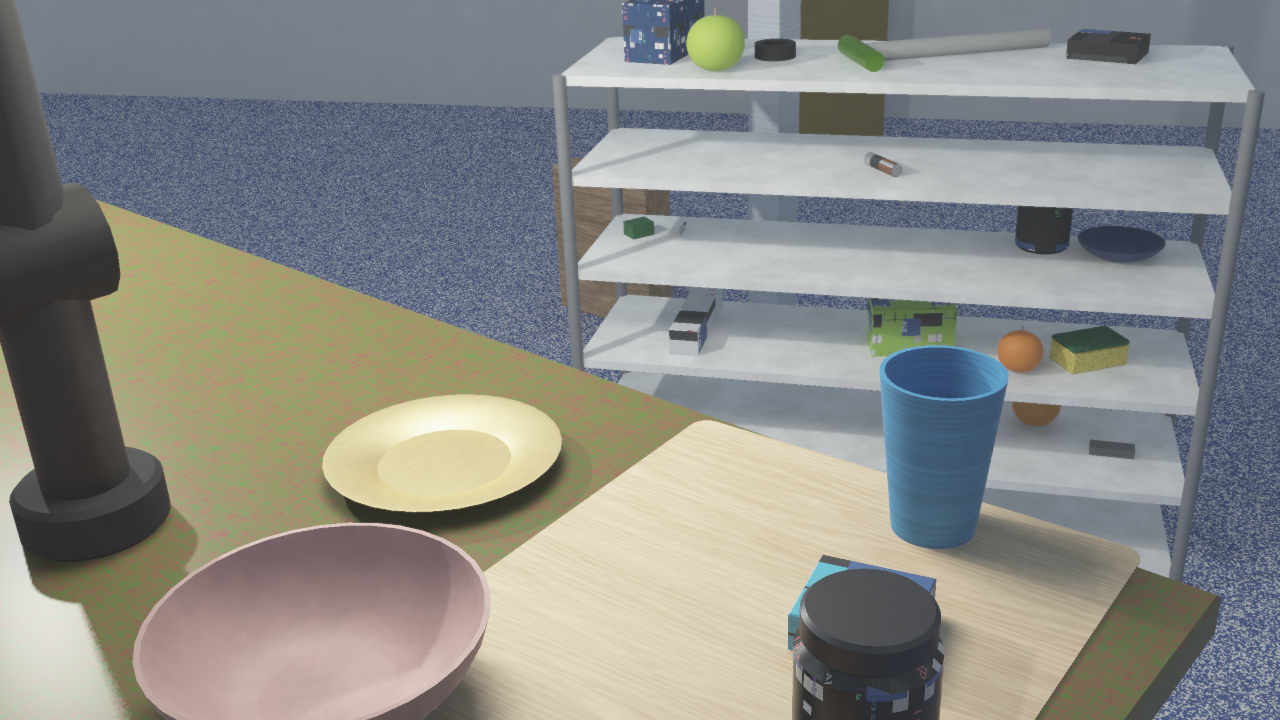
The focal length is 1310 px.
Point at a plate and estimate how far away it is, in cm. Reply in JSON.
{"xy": [442, 453], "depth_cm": 90.7}
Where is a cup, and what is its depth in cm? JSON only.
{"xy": [939, 439], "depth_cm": 74.2}
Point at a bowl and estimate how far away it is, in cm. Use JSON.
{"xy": [317, 628], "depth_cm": 72.3}
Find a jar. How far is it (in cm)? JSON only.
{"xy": [867, 649], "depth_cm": 49.8}
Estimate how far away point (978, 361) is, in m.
0.782
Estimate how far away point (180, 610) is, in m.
0.686
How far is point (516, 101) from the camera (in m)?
4.406
